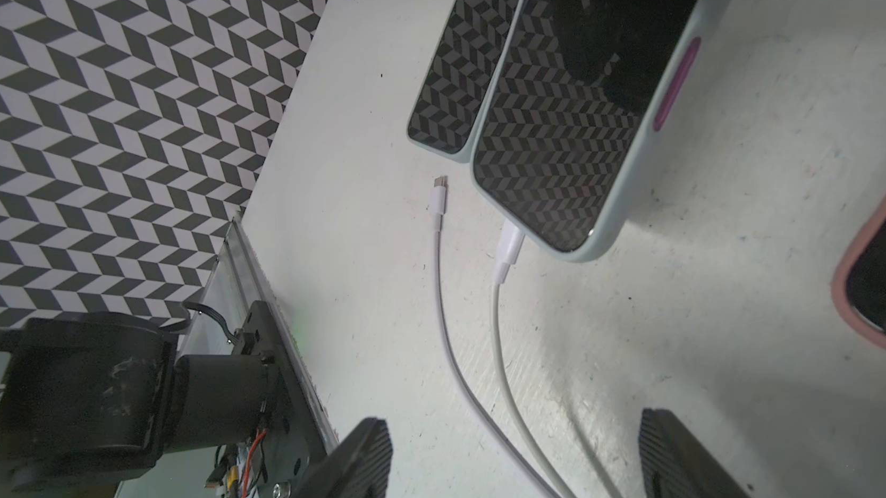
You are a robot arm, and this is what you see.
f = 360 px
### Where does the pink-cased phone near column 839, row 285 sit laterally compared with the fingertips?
right: 0.10 m

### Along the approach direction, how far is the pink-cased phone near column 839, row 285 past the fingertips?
0.02 m

